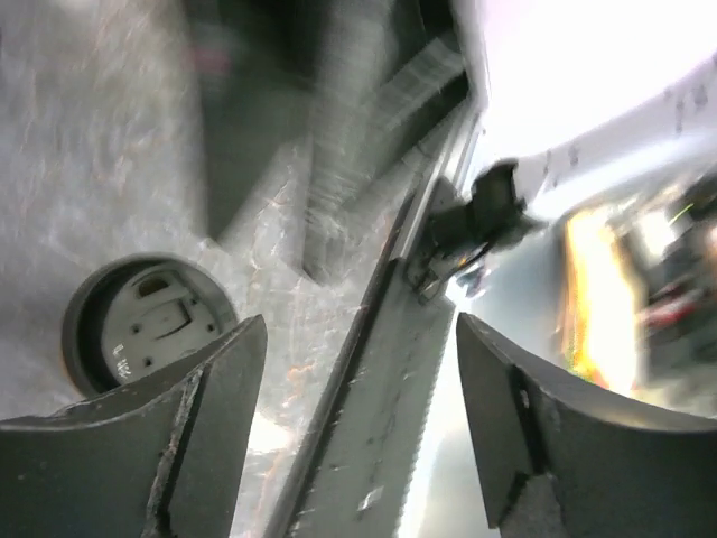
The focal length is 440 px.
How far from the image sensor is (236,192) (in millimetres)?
163

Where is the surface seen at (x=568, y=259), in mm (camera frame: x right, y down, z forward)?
(381, -21, 817)

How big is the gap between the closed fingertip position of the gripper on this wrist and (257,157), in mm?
75

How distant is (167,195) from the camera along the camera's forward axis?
0.357m

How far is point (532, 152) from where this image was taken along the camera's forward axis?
0.464 metres

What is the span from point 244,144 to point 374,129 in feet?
0.186

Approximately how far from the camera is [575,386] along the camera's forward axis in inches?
3.40

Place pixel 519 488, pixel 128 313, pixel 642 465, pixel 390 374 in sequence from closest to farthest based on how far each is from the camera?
pixel 642 465 < pixel 519 488 < pixel 128 313 < pixel 390 374

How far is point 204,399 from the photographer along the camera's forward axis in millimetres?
94

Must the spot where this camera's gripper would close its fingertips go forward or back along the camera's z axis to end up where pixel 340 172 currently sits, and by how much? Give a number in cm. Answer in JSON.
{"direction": "back", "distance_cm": 2.8}

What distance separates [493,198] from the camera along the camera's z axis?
1.606 ft

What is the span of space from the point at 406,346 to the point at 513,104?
0.506 meters

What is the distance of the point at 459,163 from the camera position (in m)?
0.671

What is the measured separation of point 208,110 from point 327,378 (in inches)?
11.99

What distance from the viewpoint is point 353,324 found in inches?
17.65

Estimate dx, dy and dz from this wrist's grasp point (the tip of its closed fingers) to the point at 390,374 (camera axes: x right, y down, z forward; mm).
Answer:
(28, 90, 311)

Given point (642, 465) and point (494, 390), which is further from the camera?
point (494, 390)

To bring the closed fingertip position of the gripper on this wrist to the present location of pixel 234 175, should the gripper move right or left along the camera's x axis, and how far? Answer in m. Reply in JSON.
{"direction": "left", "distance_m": 0.046}

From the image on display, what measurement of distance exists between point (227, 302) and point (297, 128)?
0.387 feet

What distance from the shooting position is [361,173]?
5.11 inches

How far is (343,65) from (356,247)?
0.370 meters

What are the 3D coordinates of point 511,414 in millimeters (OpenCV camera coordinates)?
(32, 31, 95)

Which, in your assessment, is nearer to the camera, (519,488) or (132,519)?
(132,519)

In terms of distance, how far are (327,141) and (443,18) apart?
0.053 m

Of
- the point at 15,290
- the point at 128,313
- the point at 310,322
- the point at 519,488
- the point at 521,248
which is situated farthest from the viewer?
the point at 521,248

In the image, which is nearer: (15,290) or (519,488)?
(519,488)

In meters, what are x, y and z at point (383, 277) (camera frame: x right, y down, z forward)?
(0.021, 0.008, 0.495)
